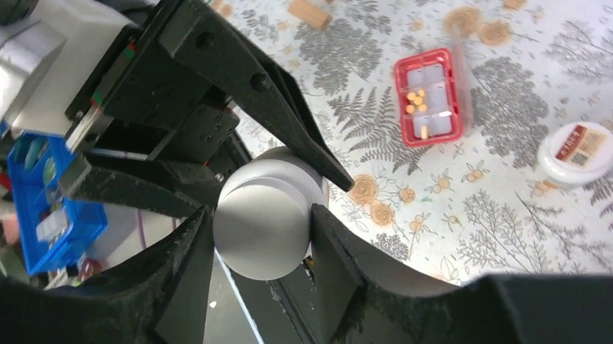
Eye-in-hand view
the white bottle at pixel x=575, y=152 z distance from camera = 275 millimetres.
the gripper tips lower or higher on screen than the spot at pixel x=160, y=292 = Higher.
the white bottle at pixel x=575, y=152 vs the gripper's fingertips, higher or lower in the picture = Higher.
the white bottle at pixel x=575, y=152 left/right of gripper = Right.
